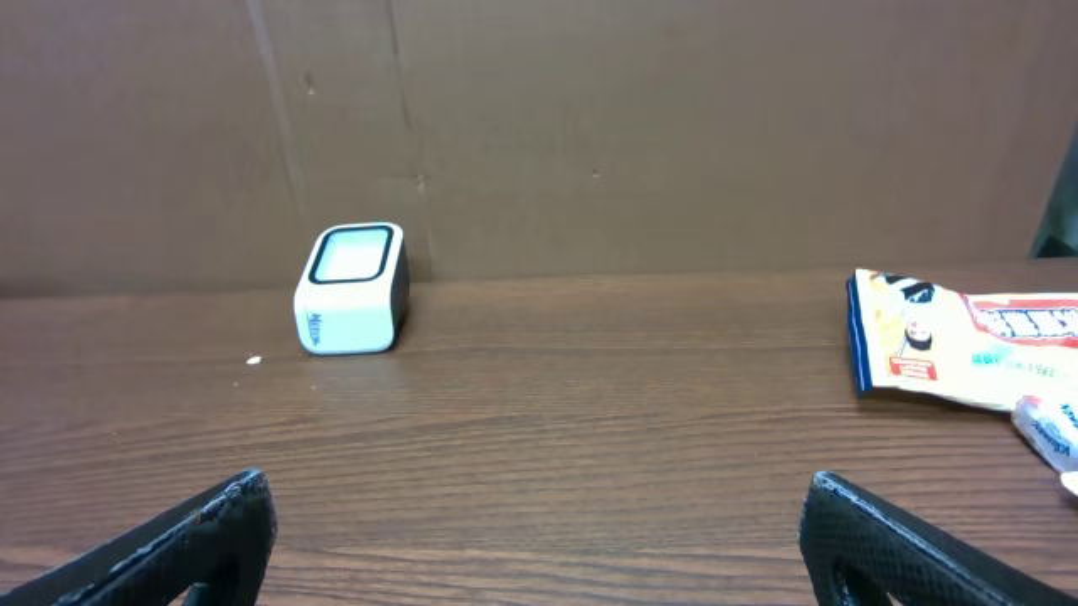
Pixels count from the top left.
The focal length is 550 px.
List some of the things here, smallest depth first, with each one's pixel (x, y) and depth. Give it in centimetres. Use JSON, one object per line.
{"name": "small white plastic packet", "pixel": [1050, 426], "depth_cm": 32.6}
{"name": "white box", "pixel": [352, 292], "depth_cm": 49.4}

